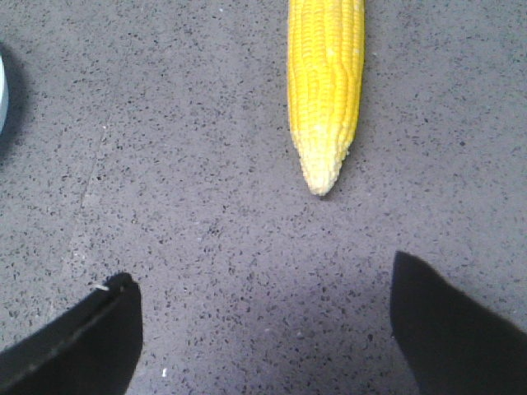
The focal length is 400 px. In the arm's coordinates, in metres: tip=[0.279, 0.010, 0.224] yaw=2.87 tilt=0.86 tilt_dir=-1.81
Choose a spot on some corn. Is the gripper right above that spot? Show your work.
Corn: at (326, 28)
Where the gripper would land: (279, 349)
Error right in the picture: about 0.036 m
Error up in the picture: about 0.176 m
Picture right, in the arm's axes = (cos(yaw), sin(yaw)) = (cos(2.87), sin(2.87)) = (-0.963, 0.268)
Picture up, in the arm's axes = (-sin(yaw), cos(yaw)) = (-0.268, -0.963)
Move = error right * picture right + error up * picture up = 0.036 * (-0.963, 0.268) + 0.176 * (-0.268, -0.963) = (-0.082, -0.160) m
Target = tip + move = (0.279, 0.010) + (-0.082, -0.160) = (0.197, -0.150) m
Length of the move = sqrt((-0.082)^2 + (-0.160)^2) = 0.180 m
Lined up (within 0.02 m)? 0.180 >= 0.02, so no
